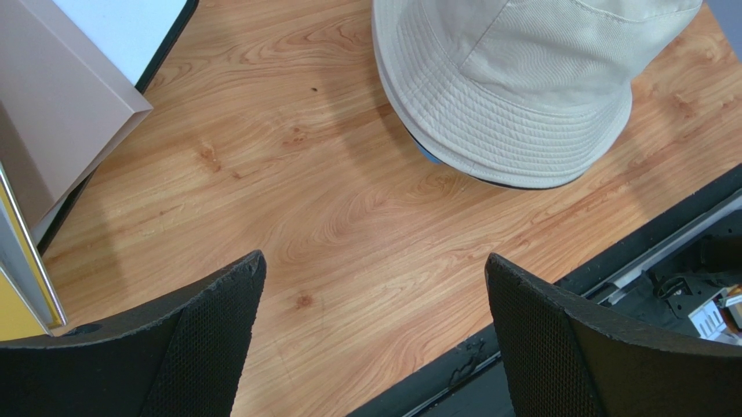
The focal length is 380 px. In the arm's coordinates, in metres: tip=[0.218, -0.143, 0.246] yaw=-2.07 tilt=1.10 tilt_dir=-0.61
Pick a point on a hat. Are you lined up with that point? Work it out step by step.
Hat: pixel (508, 71)
Where the gripper would land, going straight down: (322, 280)
Error right in the image ≈ 0.109 m
Error up in the image ≈ 0.141 m
Image right, in the arm's axes = (cos(yaw), sin(yaw)) = (cos(-2.07), sin(-2.07)) = (-0.479, -0.878)
Image up, in the arm's axes = (-sin(yaw), cos(yaw)) = (0.878, -0.479)
Move = error right · image right + error up · image up = 0.109 · (-0.479, -0.878) + 0.141 · (0.878, -0.479) = (0.072, -0.163) m
Target = tip + move = (0.218, -0.143) + (0.072, -0.163) = (0.290, -0.306) m
Distance to move = √(0.072² + (-0.163)²) = 0.178 m
Lined up (within 0.02 m)? 0.178 ≥ 0.02, so no
